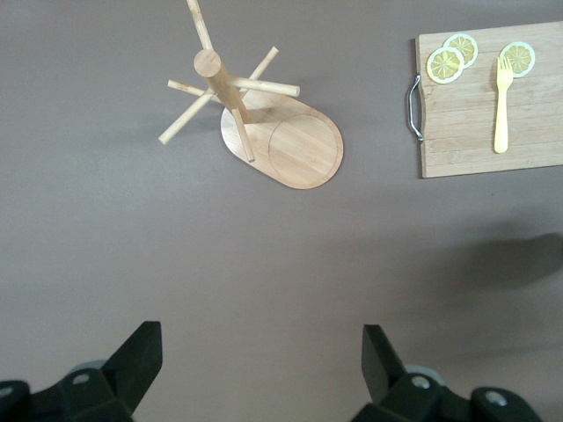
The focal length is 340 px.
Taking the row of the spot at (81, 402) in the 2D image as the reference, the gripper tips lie above it.
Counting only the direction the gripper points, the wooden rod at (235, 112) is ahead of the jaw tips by 305 mm.
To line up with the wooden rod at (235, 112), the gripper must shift left.
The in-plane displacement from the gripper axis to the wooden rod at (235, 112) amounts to 55 mm to the left and 173 mm up.
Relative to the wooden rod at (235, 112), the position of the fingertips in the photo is lower.
